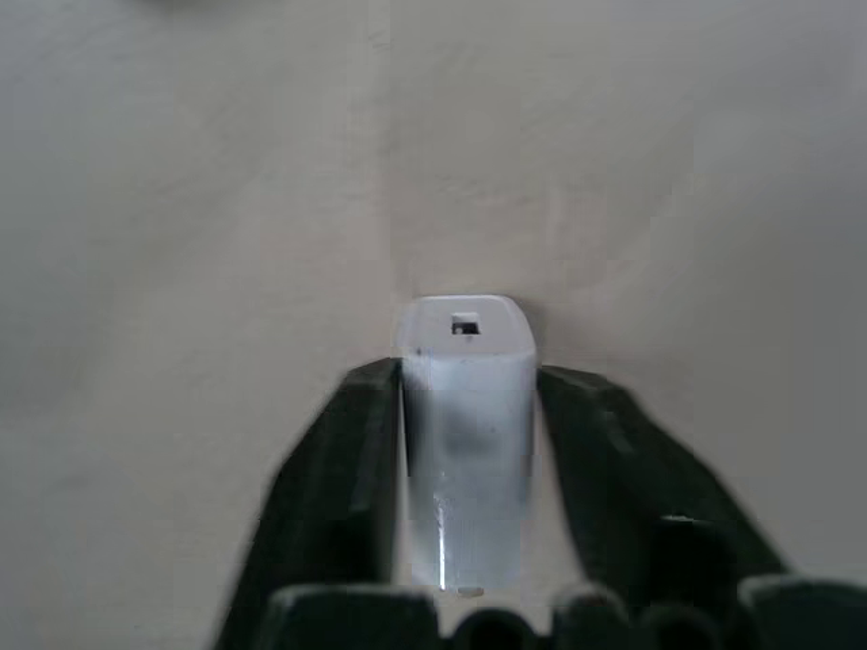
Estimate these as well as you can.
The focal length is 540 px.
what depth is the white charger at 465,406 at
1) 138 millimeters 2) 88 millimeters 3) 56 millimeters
2
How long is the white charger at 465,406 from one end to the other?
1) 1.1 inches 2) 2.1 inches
2
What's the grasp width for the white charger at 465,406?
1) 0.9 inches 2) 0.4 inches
1
